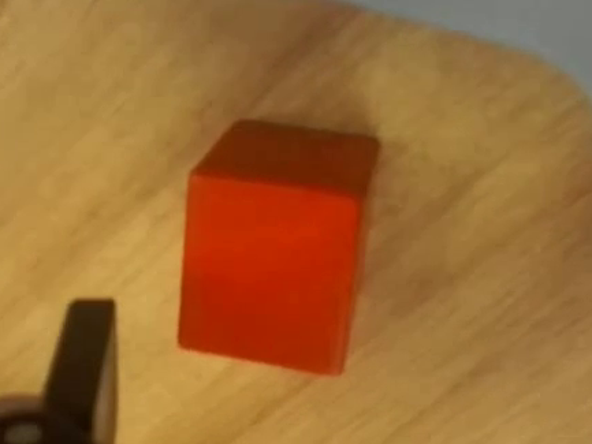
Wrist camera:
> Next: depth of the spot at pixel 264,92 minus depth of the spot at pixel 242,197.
2.9 centimeters
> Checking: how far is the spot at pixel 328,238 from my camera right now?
15.7 centimeters
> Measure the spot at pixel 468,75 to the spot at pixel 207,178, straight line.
5.3 centimeters
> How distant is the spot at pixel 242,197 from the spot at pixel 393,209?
4.2 centimeters
